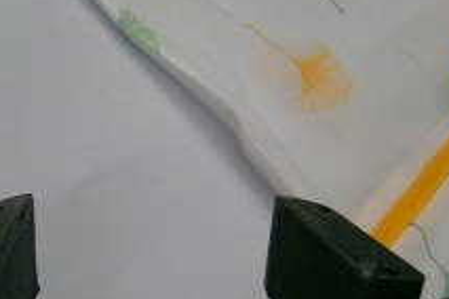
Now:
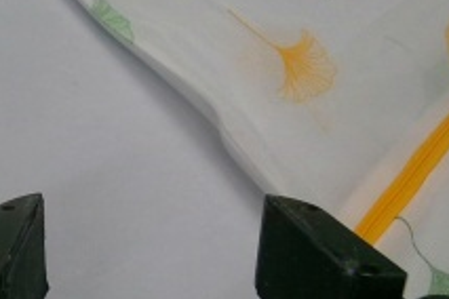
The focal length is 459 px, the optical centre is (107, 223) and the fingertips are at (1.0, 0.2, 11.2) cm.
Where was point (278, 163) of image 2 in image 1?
[297, 169]
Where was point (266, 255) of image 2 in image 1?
[277, 257]
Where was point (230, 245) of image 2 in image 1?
[245, 248]
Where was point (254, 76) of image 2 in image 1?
[272, 87]
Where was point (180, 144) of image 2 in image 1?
[200, 150]
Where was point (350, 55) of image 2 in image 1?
[365, 68]
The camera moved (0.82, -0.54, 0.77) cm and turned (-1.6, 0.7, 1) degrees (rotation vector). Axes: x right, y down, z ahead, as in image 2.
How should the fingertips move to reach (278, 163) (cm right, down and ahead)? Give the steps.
In image 1: (297, 169)
Lens distortion: small
Without the rotation = (297, 169) rotated by (1.6, -0.7, -1) degrees = (290, 153)
Disparity in x = 290 - 278 = 12 px
Pixels from centre = 290 - 107 = 183 px
Depth = (focal length * move right - pixels from centre * move ahead) / disparity = (459 * 0.82 - 183 * 0.77) / 12 = (376.38 - 140.91) / 12 = 235.47 / 12 = 19.6 cm
Right of the camera = (x - centre x) * depth / focal length = (278 - 107) * 19.6 / 459 = 7.3 cm
Down from the camera = (y - centre y) * depth / focal length = (163 - 223) * 19.6 / 459 = -2.6 cm
Offset = (right, down, depth) - fingertips = (7.3, -2.6, 19.6) - (1.0, 0.2, 11.2) = (6.3, -2.8, 8.4) cm
Between the fingers? no
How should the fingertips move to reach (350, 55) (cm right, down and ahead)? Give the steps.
In image 1: (365, 68)
Lens distortion: small
Without the rotation = (365, 68) rotated by (1.6, -0.7, -1) degrees = (357, 50)
Disparity in x = 357 - 350 = 7 px, too small to triangulate
Estimated depth ~ 24.3 cm
Right of the camera ~ 13.0 cm
Down from the camera ~ -9.0 cm
Offset = (right, down, depth) - fingertips = (13.0, -9.0, 24.3) - (1.0, 0.2, 11.2) = (12.0, -9.2, 13.1) cm
Between the fingers? no
